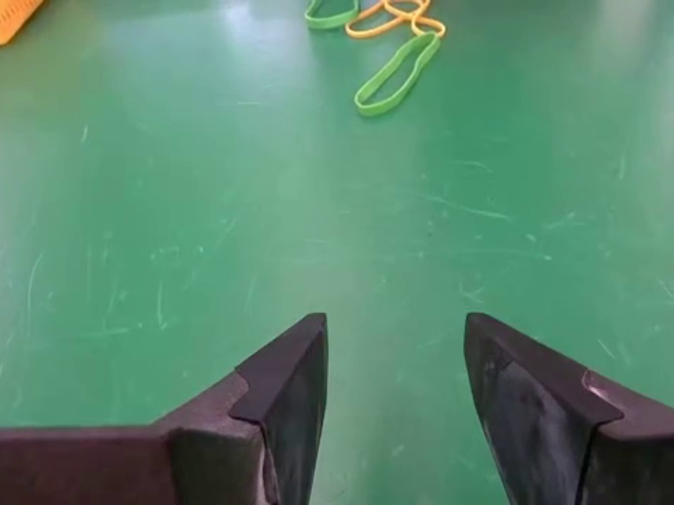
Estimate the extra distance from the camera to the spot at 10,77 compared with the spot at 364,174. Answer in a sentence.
The spot at 10,77 is farther from the camera than the spot at 364,174 by 11.8 centimetres.

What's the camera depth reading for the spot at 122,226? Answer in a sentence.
In this image, the depth of the spot at 122,226 is roughly 22.4 centimetres.

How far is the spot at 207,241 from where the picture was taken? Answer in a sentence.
The spot at 207,241 sits 21.0 centimetres from the camera.

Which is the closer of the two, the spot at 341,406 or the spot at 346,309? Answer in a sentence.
Weighing the spot at 341,406 against the spot at 346,309 for camera distance, the nearer is the spot at 341,406.

